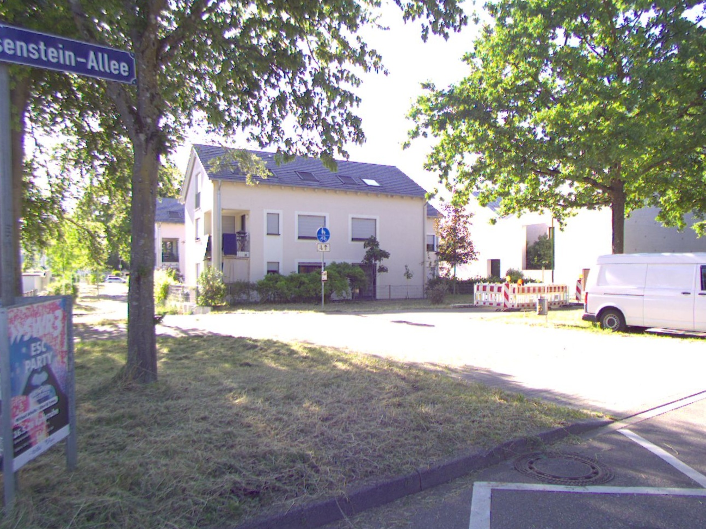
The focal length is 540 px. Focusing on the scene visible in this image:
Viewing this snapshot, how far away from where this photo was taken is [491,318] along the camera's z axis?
17006 mm

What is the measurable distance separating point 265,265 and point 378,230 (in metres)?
8.05

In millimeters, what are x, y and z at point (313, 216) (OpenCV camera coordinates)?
(-2495, -2881, 34019)

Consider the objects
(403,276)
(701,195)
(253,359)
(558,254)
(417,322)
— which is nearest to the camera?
(253,359)

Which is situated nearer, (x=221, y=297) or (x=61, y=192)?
(x=61, y=192)

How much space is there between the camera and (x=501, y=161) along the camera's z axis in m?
18.8

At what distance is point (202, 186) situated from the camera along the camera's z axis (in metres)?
33.9

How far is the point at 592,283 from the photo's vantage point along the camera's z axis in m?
14.8

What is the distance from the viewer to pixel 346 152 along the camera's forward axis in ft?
24.8

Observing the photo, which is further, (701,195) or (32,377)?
(701,195)

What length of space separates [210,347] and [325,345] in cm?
234

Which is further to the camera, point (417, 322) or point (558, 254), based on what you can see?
point (558, 254)

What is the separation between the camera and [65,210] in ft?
66.0

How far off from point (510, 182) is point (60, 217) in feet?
55.0

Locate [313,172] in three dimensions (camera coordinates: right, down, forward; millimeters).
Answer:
(-2587, -5792, 35544)

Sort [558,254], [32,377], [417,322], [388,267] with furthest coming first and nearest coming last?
1. [558,254]
2. [388,267]
3. [417,322]
4. [32,377]

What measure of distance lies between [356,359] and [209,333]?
5626 millimetres

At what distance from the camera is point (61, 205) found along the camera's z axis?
19.6 meters

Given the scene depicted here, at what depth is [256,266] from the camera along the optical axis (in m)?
32.2

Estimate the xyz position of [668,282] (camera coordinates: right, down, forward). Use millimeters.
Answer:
(7845, 430, 13211)

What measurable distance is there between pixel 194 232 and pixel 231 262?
6250 mm

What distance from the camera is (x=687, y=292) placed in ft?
42.0

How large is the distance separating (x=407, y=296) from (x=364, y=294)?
9.92 feet
